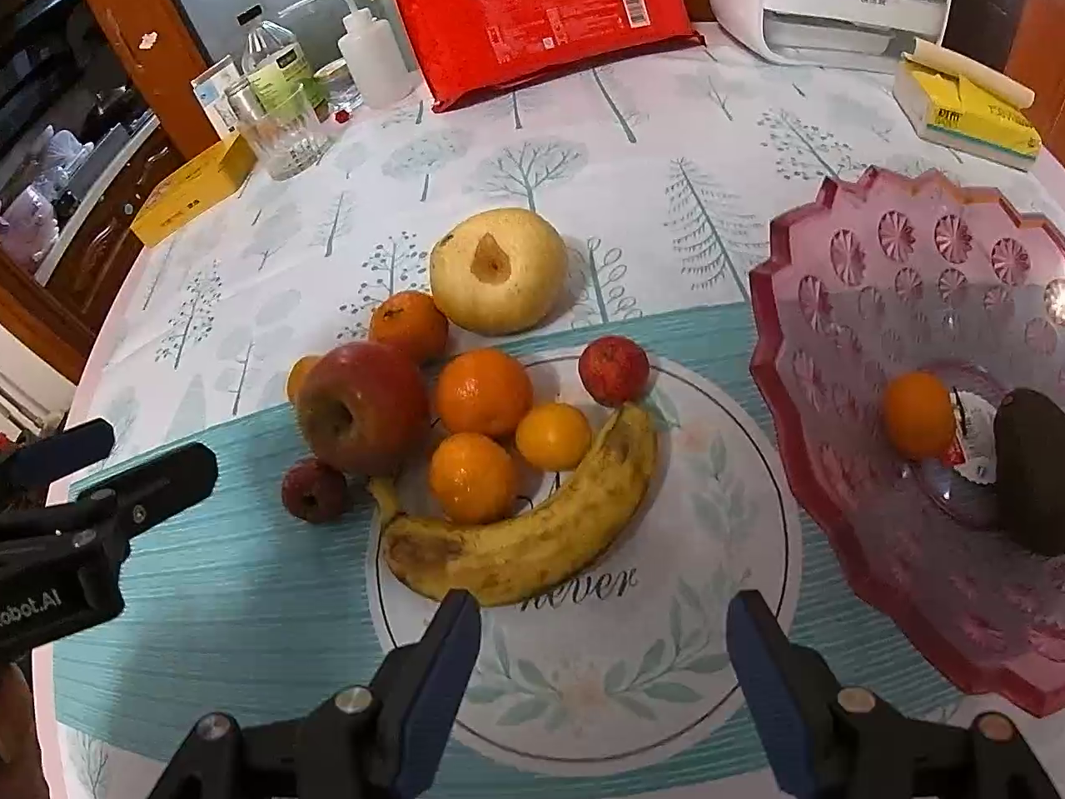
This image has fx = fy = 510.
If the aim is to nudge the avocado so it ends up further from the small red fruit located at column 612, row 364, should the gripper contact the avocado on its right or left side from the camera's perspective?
left
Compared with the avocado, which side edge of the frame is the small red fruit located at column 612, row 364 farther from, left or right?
right
